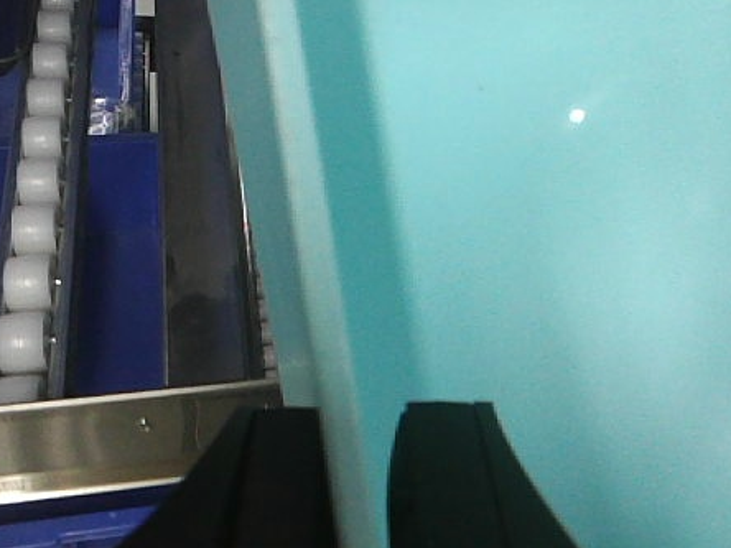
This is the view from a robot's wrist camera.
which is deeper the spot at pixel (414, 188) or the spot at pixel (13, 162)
The spot at pixel (13, 162)
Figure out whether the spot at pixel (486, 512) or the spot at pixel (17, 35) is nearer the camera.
The spot at pixel (486, 512)
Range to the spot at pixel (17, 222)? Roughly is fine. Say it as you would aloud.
Four hundred forty-six millimetres
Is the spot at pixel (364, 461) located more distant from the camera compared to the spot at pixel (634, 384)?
No
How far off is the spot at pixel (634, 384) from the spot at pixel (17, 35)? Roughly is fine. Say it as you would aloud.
Four hundred sixty-five millimetres
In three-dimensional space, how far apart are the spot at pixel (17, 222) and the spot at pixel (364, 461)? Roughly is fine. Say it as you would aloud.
Four hundred two millimetres
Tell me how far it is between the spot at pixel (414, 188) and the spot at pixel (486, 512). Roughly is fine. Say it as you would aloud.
One hundred twenty-six millimetres
